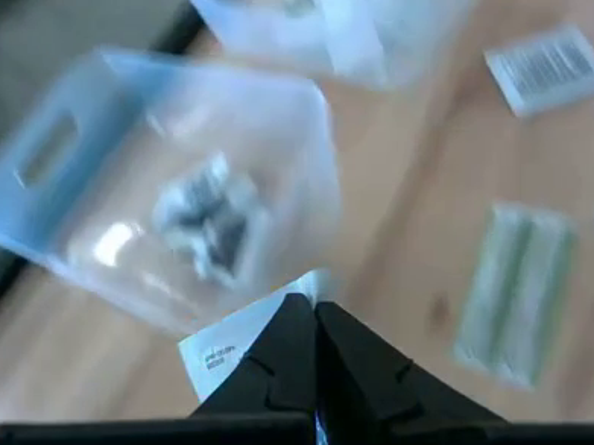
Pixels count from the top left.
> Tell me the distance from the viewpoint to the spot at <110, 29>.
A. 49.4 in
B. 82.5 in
B. 82.5 in
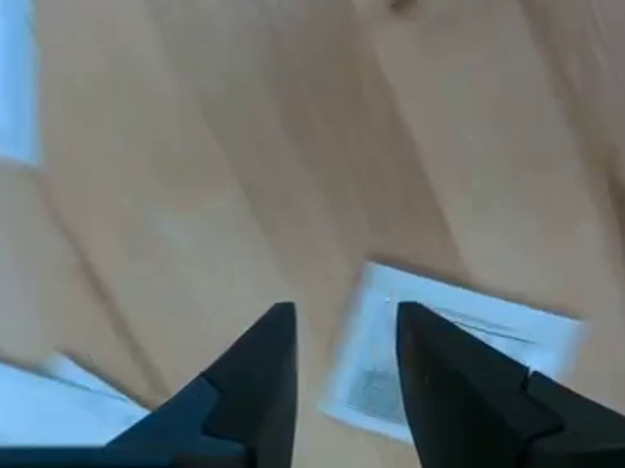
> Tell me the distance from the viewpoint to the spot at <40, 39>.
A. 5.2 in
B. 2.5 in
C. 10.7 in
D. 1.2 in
A. 5.2 in
